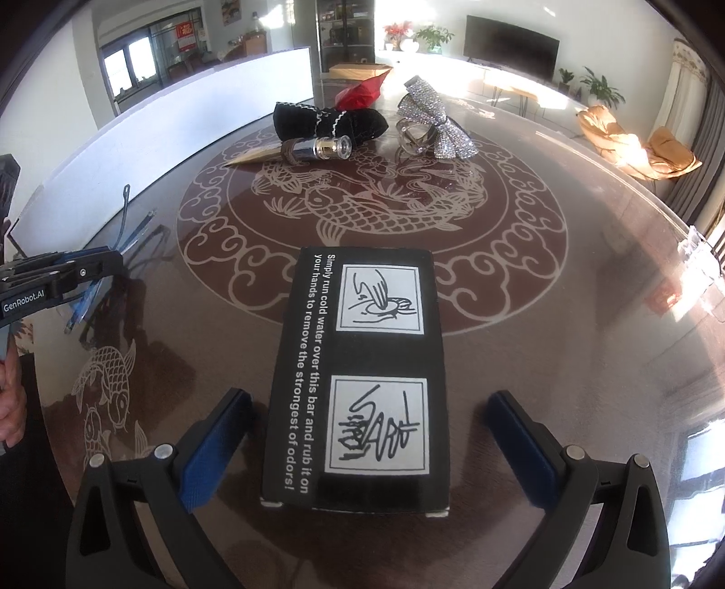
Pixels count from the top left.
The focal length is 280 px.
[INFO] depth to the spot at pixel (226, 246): 170 mm
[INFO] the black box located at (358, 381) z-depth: 85 mm
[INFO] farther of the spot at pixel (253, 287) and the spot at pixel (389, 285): the spot at pixel (253, 287)
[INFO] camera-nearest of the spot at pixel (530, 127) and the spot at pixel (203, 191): the spot at pixel (203, 191)
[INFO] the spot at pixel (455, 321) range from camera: 136 mm
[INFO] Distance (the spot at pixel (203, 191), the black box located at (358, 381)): 241 mm
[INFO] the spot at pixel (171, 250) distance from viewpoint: 172 mm
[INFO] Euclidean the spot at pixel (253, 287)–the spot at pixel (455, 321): 111 mm
